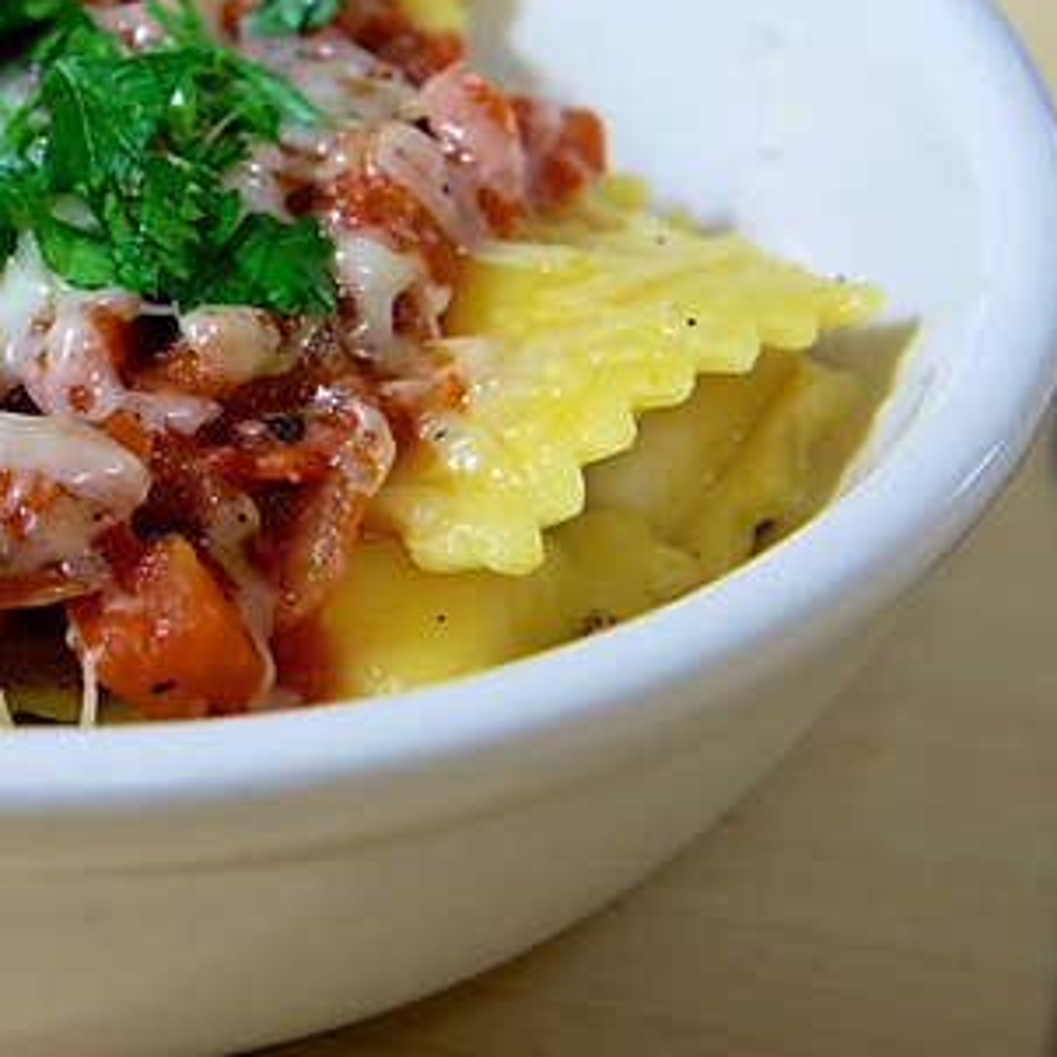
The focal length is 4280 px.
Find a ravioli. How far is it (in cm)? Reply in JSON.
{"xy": [621, 533], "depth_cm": 33.6}
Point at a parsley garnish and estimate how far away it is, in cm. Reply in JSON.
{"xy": [19, 155], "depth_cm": 34.1}
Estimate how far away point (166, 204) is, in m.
0.331
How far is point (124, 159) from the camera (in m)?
0.336
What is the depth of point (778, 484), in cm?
34.0
